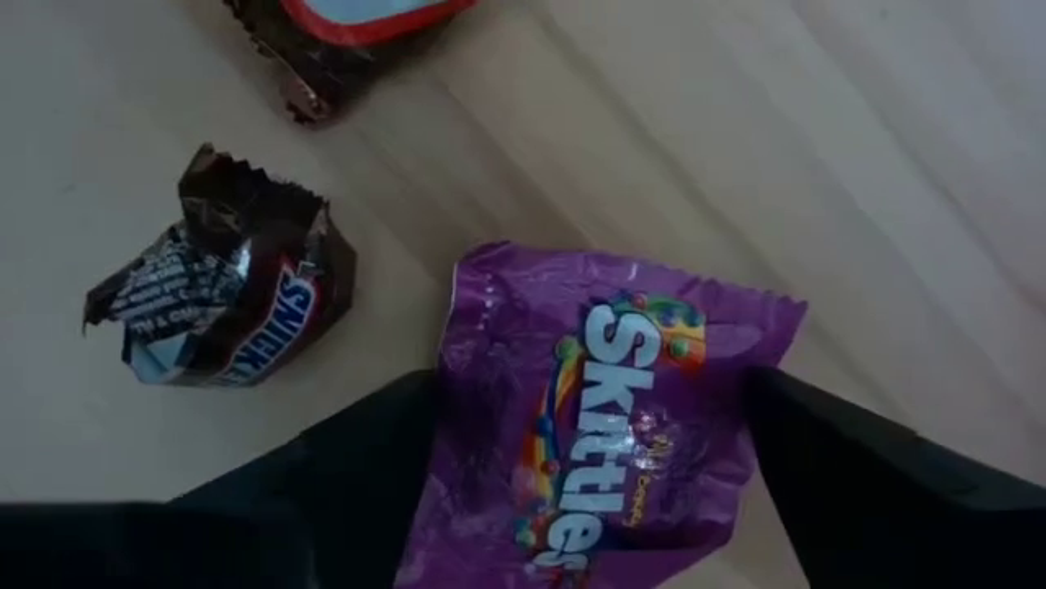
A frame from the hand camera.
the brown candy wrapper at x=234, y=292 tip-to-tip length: 0.036 metres
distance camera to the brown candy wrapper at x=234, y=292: 0.076 metres
